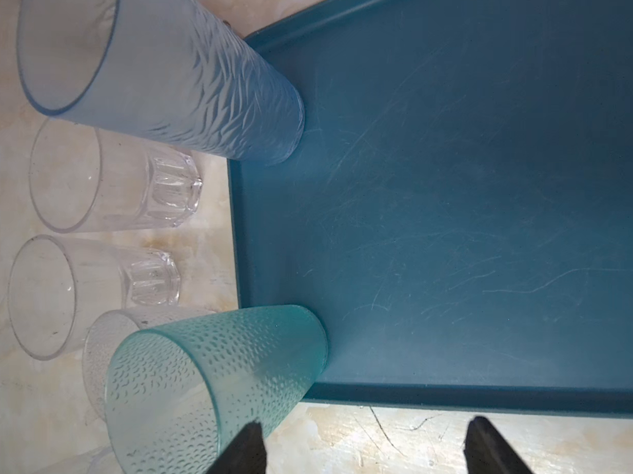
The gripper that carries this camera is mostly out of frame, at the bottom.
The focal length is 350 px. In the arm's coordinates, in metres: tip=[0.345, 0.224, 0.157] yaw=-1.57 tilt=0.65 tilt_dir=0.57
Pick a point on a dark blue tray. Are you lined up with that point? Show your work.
Dark blue tray: at (561, 216)
Spot straight below the gripper: (450, 344)
Gap right in the image ≈ 0.066 m
Gap up in the image ≈ 0.076 m
Image right, in the arm's axes = (cos(yaw), sin(yaw)) = (cos(-1.57), sin(-1.57)) = (0.001, -1.000)
Image up, in the arm's axes = (-sin(yaw), cos(yaw)) = (1.000, 0.001)
Move = gap right × image right + gap up × image up = 0.066 × (0.001, -1.000) + 0.076 × (1.000, 0.001) = (0.076, -0.066) m
Goal = tip + move = (0.345, 0.224) + (0.076, -0.066) = (0.421, 0.158) m
Length of the move = √(0.076² + (-0.066)²) = 0.101 m
Lined up (within 0.02 m)? 0.101 ≥ 0.02, so no
